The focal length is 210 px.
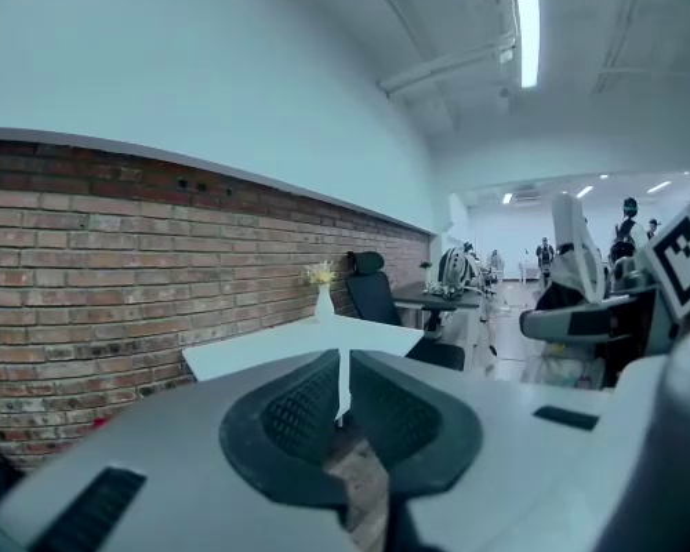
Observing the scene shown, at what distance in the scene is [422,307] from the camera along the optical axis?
4.919 feet

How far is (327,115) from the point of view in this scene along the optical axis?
1033 millimetres

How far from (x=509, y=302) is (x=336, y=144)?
478.2 cm

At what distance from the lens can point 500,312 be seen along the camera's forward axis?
3.393 metres

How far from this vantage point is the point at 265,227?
934mm

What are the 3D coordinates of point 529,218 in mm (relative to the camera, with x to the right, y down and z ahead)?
(5319, -1488, 4707)

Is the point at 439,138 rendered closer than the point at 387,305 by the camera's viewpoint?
No

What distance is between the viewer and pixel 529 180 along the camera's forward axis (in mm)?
2273

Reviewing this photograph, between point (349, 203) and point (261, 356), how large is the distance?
3.203ft

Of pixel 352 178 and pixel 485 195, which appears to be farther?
pixel 485 195

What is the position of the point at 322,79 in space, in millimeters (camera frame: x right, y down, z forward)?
(-143, -1232, 970)

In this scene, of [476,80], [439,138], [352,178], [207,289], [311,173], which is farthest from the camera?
[439,138]

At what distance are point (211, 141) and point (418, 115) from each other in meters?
3.082

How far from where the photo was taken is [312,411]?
0.089 metres

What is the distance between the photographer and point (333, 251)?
1.326m

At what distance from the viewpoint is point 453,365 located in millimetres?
1150

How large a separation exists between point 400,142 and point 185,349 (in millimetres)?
2463

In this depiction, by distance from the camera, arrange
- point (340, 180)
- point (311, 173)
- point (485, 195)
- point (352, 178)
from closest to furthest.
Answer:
point (311, 173)
point (340, 180)
point (352, 178)
point (485, 195)

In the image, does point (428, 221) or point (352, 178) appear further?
point (428, 221)

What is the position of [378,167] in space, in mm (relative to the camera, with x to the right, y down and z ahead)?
(276, -867, 1521)

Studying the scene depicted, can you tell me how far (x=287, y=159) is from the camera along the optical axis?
2.758 feet

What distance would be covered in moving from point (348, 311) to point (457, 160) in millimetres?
3079

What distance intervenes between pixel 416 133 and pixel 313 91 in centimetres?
212.0
